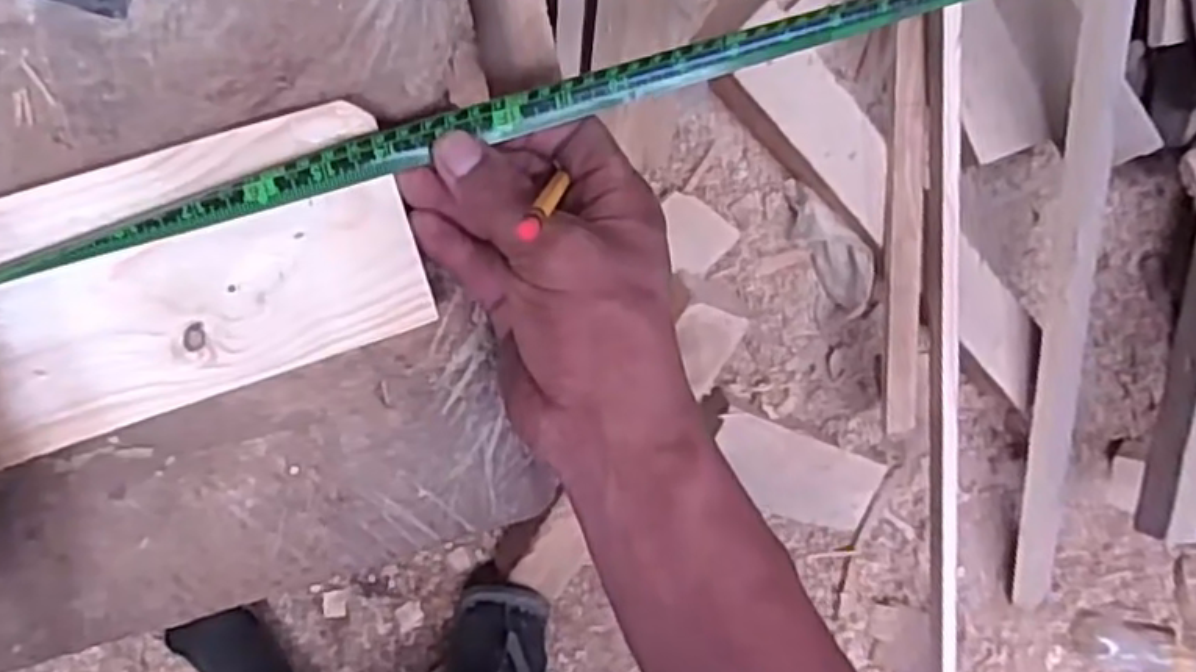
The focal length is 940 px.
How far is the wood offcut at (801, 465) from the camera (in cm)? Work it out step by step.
Edges: (716, 439), (873, 500)
Physical size ≈ 19.0 cm
Size in the image = √((873 − 716)² + (500 − 439)²) = 168 px
Distance = focal length × physical size ÷ size in the image = 940 × 19.0 ÷ 168 = 106.3 cm
